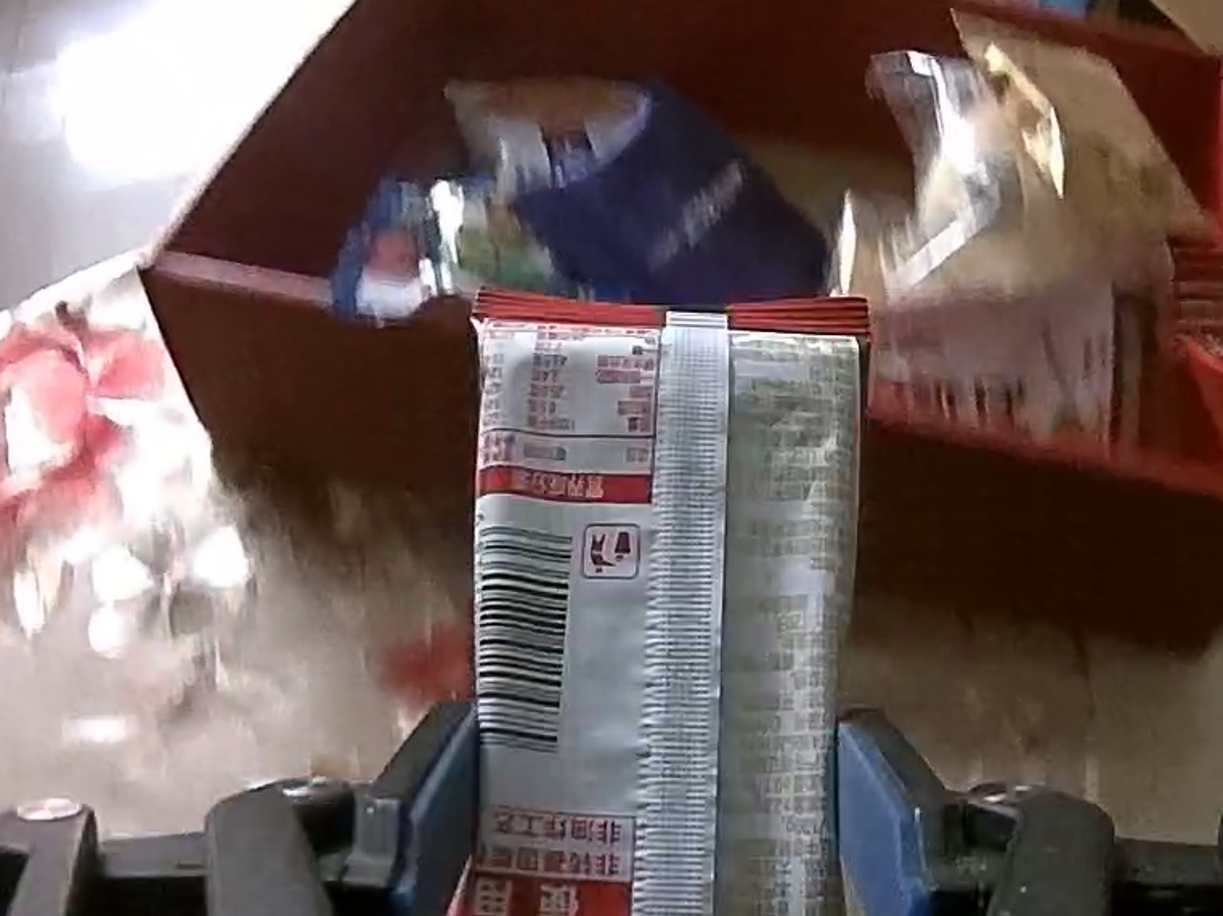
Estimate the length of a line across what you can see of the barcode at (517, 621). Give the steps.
Actual span ≈ 2.6 cm
Edges: (510, 739), (524, 528)
Apparent span = √((524 - 510)² + (739 - 528)²) = 211 px
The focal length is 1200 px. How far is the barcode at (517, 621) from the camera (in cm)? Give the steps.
Depth = focal length · actual span / apparent span = 1200 · 2.6 / 211 = 14.8 cm
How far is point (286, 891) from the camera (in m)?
0.08
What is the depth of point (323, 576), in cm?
28.2
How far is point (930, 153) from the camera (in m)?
0.29
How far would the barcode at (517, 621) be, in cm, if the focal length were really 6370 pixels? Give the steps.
Depth = focal length · actual span / apparent span = 6370 · 2.6 / 211 = 78.5 cm
